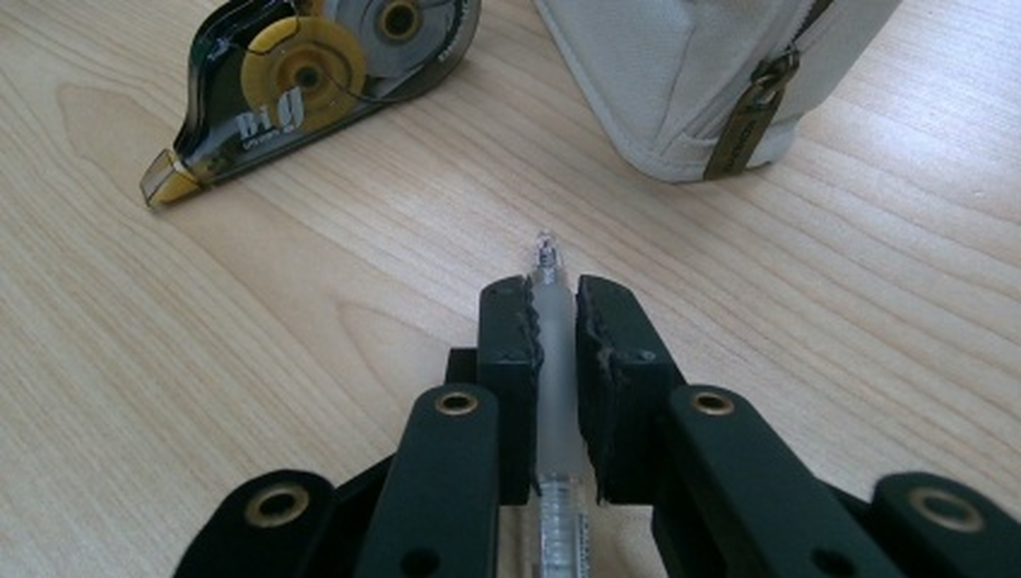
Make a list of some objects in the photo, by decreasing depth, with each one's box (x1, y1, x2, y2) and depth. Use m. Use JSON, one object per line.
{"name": "black correction tape dispenser", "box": [142, 0, 479, 205], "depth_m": 0.123}
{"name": "white zippered pouch", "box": [537, 0, 898, 181], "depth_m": 0.109}

